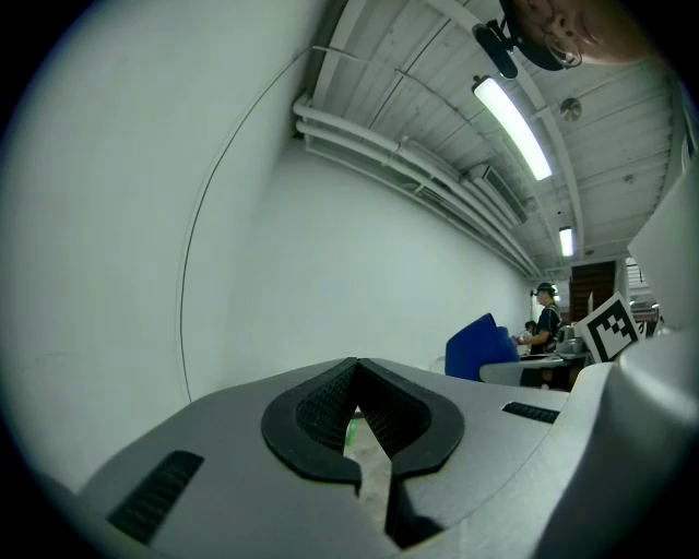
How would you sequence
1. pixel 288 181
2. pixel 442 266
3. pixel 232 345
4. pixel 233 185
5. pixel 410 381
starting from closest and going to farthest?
pixel 410 381 < pixel 233 185 < pixel 232 345 < pixel 288 181 < pixel 442 266

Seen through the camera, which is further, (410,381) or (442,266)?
(442,266)

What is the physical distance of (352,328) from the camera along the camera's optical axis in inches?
59.10

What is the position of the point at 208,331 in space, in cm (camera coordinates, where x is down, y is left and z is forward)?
(32.7, 88.9, 80.3)

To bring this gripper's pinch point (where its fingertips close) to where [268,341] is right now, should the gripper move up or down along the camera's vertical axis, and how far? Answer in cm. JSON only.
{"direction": "down", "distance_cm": 46.7}

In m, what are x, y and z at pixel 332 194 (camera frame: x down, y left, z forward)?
(-0.862, 0.198, 1.575)

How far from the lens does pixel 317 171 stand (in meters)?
1.54

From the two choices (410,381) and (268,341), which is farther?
(268,341)

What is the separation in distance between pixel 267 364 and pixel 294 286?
0.71 metres

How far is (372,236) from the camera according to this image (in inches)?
66.30

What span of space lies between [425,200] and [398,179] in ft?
1.49

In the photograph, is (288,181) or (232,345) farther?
(288,181)

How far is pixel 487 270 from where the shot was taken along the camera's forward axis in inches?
97.92

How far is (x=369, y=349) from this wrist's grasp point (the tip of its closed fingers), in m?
1.58

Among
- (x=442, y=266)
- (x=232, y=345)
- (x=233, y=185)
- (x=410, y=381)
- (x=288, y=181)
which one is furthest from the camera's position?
(x=442, y=266)

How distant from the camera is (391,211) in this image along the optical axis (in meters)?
1.81

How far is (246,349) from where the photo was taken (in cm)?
116.2

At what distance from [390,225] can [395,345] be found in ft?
4.33

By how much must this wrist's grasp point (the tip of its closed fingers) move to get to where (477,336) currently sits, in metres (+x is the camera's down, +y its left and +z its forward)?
(0.031, -0.175, 0.088)

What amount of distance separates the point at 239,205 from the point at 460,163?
7.794 feet

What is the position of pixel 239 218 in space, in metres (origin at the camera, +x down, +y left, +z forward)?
(-0.426, 0.796, 1.002)

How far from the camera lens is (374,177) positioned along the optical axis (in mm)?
1706

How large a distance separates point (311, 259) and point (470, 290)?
232.7 cm

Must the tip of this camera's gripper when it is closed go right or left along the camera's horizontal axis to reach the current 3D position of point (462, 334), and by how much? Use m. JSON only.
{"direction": "right", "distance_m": 0.164}

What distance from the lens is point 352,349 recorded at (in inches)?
58.26

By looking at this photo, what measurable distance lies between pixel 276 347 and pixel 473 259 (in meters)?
2.97

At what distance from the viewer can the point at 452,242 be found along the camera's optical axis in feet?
7.09
